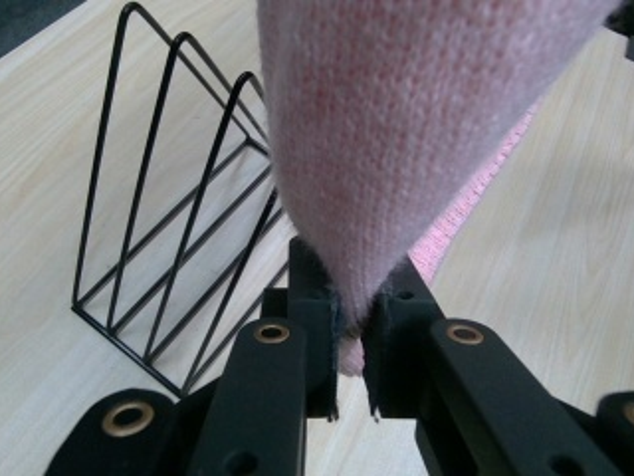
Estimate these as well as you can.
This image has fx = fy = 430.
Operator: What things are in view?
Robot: Pink knitted fabric, black wire rack, black gripper, pale wood-grain surface
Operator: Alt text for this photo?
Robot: A robot gripper holds up a pink knitted fabric beside a black wire rack on a pale wooden surface.
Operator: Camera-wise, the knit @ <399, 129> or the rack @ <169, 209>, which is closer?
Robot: The knit is closest.
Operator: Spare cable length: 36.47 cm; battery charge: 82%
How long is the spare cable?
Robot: 36.47 cm
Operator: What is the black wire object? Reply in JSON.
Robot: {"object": "rack"}
